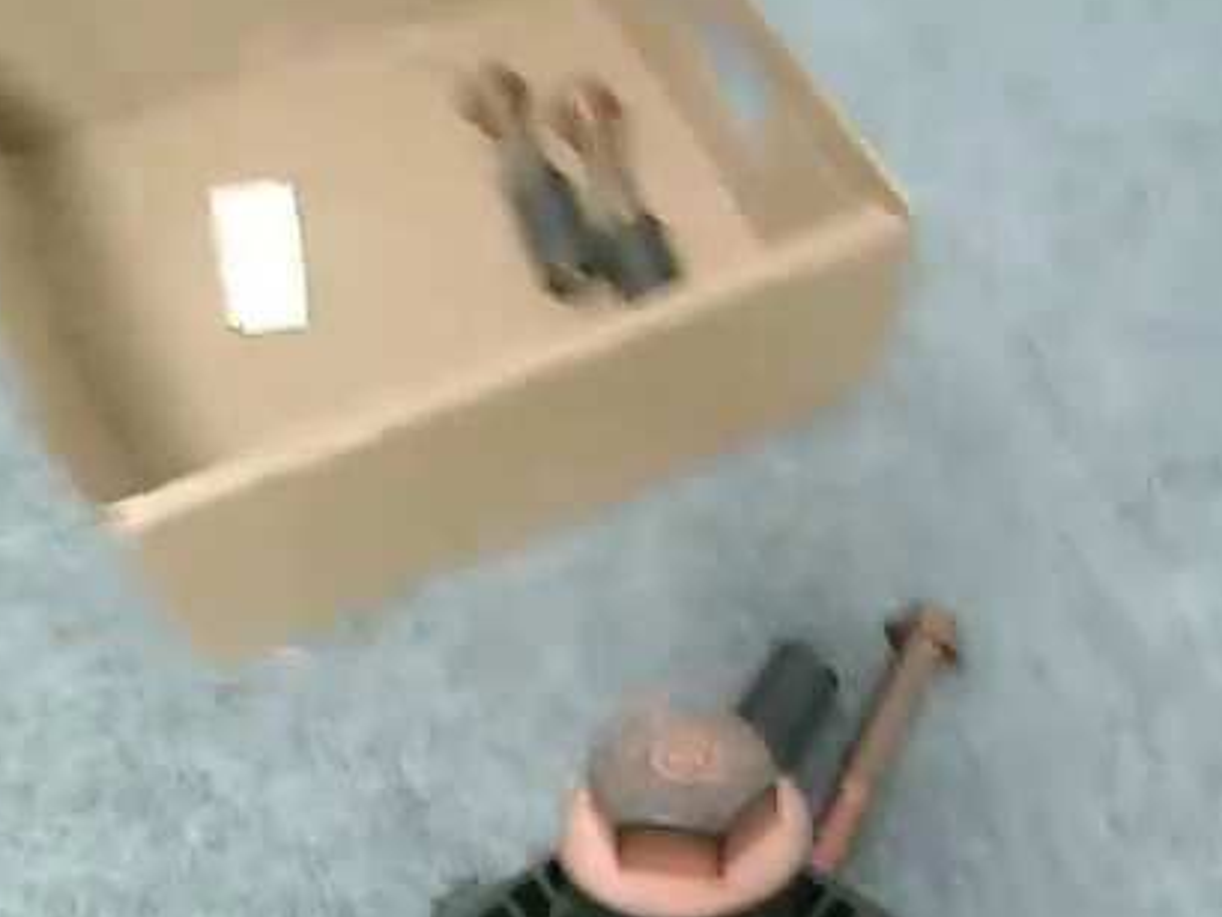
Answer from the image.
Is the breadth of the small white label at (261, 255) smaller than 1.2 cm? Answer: no
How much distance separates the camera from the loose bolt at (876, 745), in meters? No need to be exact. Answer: about 0.32 m
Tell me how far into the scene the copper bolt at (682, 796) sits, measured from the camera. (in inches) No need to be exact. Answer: about 4 in
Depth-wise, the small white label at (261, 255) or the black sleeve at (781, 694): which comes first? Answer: the black sleeve
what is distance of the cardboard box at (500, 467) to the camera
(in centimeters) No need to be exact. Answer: about 31 cm
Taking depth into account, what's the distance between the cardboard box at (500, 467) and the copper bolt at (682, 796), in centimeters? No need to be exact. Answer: about 22 cm
